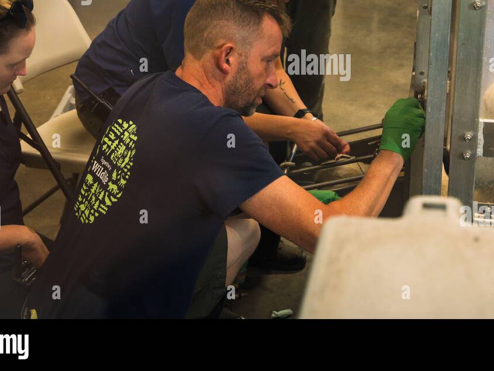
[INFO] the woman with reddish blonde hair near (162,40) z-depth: 2.59 meters
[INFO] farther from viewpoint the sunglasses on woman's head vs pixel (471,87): The sunglasses on woman's head
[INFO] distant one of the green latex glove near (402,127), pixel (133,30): Pixel (133,30)
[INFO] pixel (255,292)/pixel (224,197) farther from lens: Pixel (255,292)
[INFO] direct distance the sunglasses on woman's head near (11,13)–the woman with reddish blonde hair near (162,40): 0.39 meters
